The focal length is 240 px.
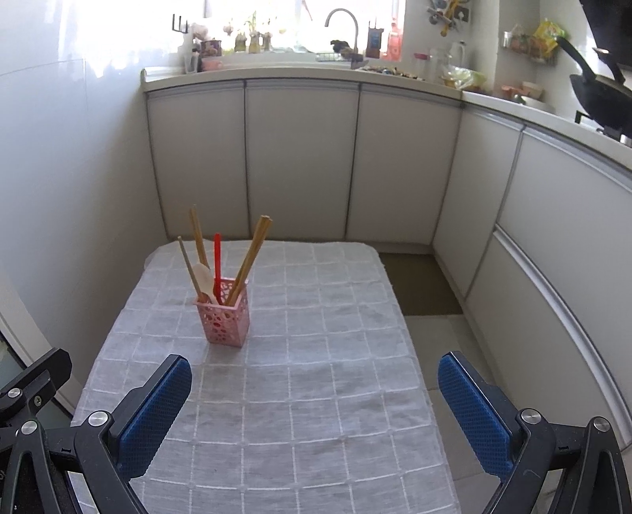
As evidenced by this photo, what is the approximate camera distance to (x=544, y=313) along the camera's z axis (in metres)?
0.516

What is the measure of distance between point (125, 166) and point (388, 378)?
1009mm

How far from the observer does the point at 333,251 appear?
0.723 m

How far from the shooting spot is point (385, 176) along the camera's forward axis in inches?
42.98

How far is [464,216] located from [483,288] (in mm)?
307

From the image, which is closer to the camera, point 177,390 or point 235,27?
point 177,390

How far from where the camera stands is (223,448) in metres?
0.284

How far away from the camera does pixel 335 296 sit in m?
0.576

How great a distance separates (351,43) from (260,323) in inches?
55.63

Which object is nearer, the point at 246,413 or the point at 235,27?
the point at 246,413

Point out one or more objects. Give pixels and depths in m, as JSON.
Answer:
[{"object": "table", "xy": [355, 435], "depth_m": 0.324}, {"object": "pink basket", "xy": [226, 318], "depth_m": 0.425}]

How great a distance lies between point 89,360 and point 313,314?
27.06 inches

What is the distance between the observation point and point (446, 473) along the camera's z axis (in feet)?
0.881

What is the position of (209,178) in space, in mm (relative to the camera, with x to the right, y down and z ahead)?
(-444, -335, 1041)

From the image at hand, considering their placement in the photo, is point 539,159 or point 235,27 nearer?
point 539,159

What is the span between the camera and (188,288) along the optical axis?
53.7cm

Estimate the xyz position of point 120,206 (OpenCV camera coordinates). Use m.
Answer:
(-0.673, -0.180, 0.761)

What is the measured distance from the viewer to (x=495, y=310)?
2.430 ft
